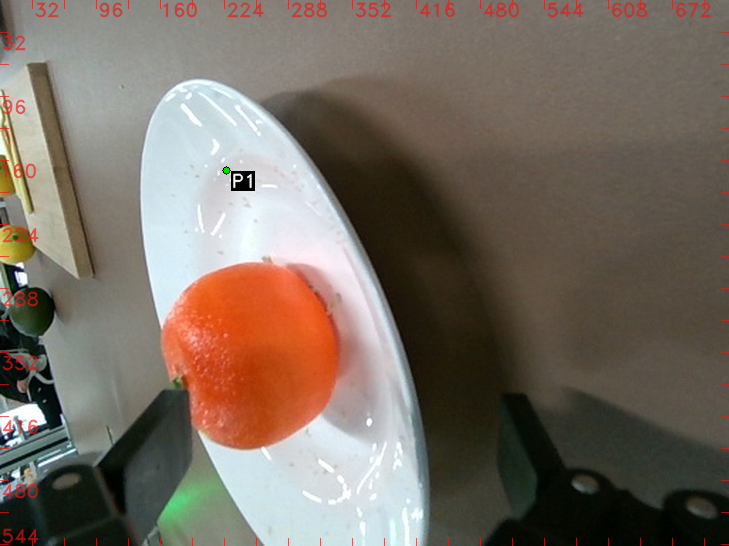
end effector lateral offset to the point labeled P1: left 2.4 inches
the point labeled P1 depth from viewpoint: 9.8 inches
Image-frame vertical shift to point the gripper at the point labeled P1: up
